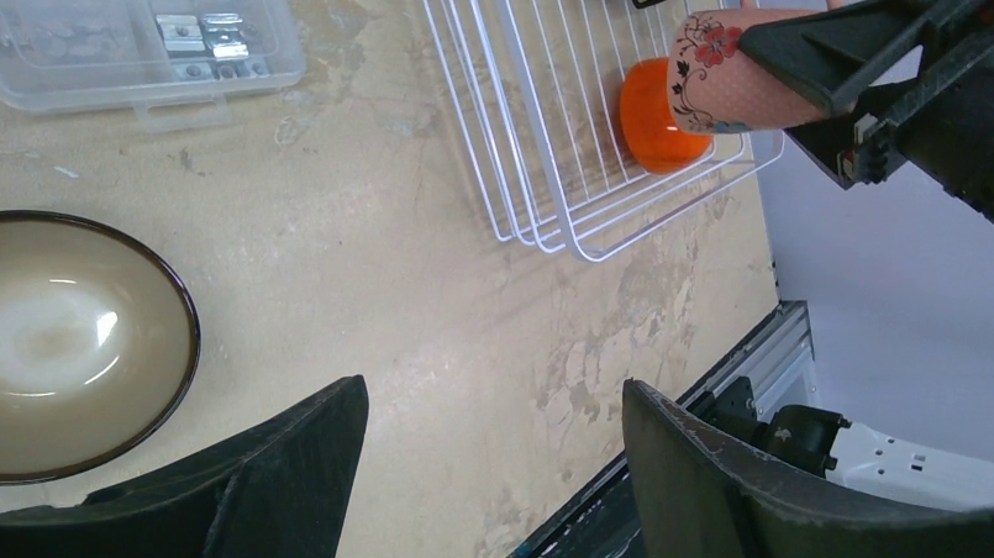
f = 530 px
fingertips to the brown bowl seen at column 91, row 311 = 246 millimetres
